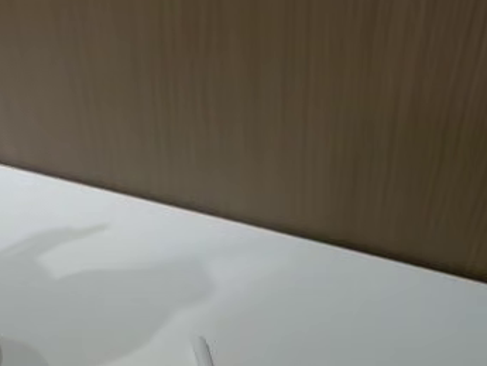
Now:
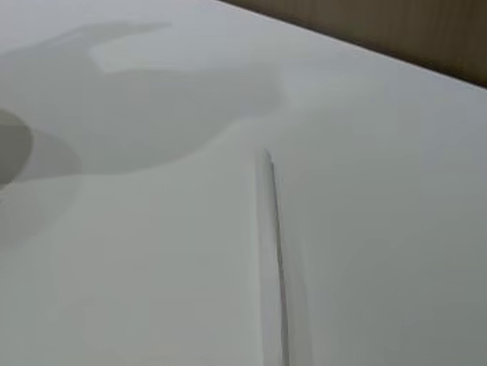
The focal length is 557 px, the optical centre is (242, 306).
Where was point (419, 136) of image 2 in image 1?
[330, 303]
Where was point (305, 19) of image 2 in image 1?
[222, 210]
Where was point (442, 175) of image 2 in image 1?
[354, 336]
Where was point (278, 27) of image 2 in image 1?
[201, 219]
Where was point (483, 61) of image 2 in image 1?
[370, 235]
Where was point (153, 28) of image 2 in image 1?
[94, 231]
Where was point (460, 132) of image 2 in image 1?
[362, 295]
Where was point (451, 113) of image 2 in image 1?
[352, 280]
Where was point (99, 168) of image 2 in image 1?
out of view
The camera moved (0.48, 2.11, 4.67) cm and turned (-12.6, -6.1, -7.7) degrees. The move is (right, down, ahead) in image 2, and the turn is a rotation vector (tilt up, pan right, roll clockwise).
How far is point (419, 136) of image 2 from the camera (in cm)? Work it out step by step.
In image 1: (330, 303)
Lens distortion: small
With the camera's turn undone = (330, 303) rotated by (12.6, 6.1, 7.7) degrees = (403, 194)
Disparity in y = 194 - 136 = 58 px
Pixels from centre = 194 - 306 = -112 px
Depth = (focal length * move down - pixels from centre * move ahead) / disparity = (557 * 2.11 - (-112) * 4.67) / 58 = (1175.27 - (-523.04)) / 58 = 1698.31 / 58 = 29.3 cm
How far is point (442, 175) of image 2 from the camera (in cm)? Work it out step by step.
In image 1: (354, 336)
Lens distortion: small
With the camera's turn undone = (354, 336) rotated by (12.6, 6.1, 7.7) degrees = (422, 232)
Disparity in y = 232 - 175 = 57 px
Pixels from centre = 232 - 306 = -74 px
Depth = (focal length * move down - pixels from centre * move ahead) / disparity = (557 * 2.11 - (-74) * 4.67) / 57 = (1175.27 - (-345.58)) / 57 = 1520.85 / 57 = 26.7 cm
